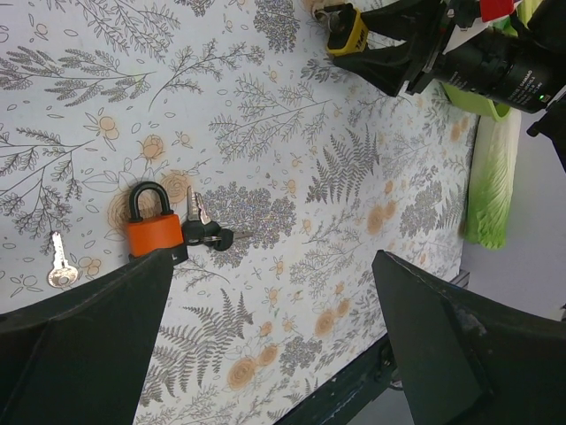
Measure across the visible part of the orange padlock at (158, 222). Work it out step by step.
Real span ≈ 4.1 cm
Edges: (127, 229), (179, 219)
Apparent span = √((179 − 127)² + (229 − 219)²) = 53 px
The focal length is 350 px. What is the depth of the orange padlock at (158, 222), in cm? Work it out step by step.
Depth = focal length × real span ÷ apparent span = 350 × 4.1 ÷ 53 = 27.1 cm
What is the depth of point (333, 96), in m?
0.412
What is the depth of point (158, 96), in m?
0.277
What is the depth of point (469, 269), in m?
0.861
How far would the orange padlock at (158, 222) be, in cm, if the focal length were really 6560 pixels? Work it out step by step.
Depth = focal length × real span ÷ apparent span = 6560 × 4.1 ÷ 53 = 507.5 cm
